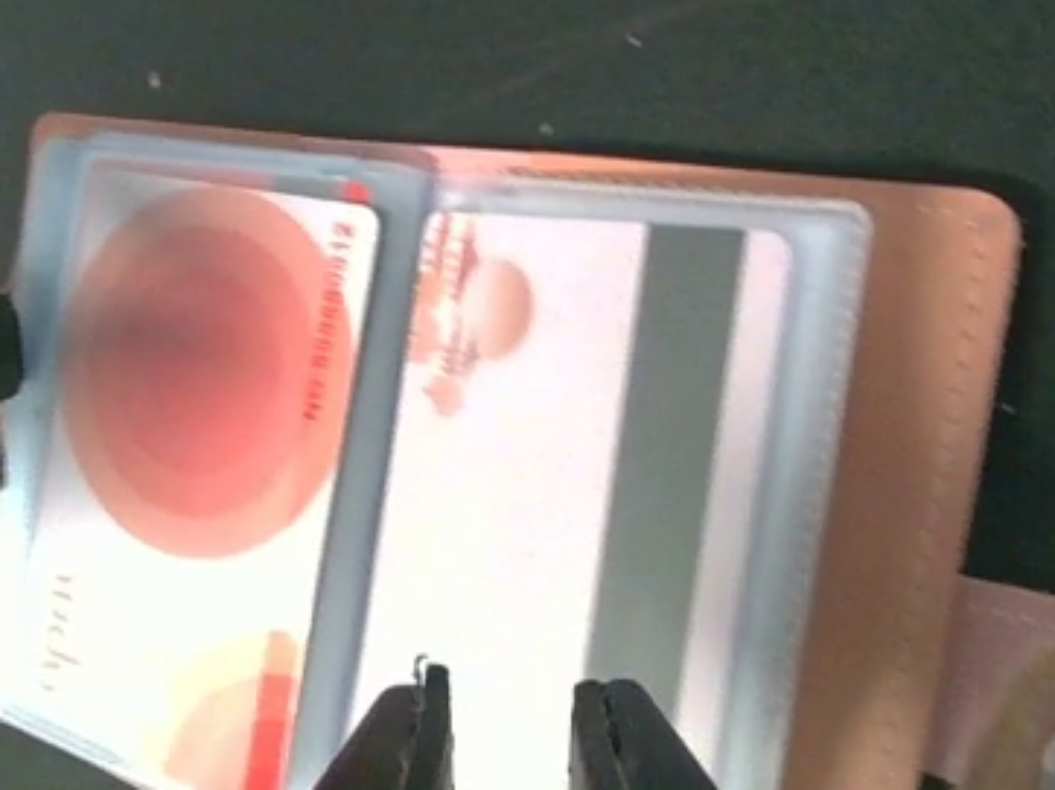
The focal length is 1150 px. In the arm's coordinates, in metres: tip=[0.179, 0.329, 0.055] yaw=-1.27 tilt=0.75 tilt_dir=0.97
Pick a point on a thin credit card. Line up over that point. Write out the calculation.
Thin credit card: pixel (584, 400)
Going straight down, the gripper lands at: (671, 676)
Error right in the image ≈ -0.010 m
Error up in the image ≈ 0.031 m
Image right, in the arm's axes = (cos(yaw), sin(yaw)) = (cos(-1.27), sin(-1.27)) = (0.296, -0.955)
Image up, in the arm's axes = (-sin(yaw), cos(yaw)) = (0.955, 0.296)
Move = error right · image right + error up · image up = -0.010 · (0.296, -0.955) + 0.031 · (0.955, 0.296) = (0.027, 0.019) m
Target = tip + move = (0.179, 0.329) + (0.027, 0.019) = (0.206, 0.348) m
Length of the move = √(0.027² + 0.019²) = 0.033 m
Already lined up (within 0.02 m)? 0.033 ≥ 0.02, so no
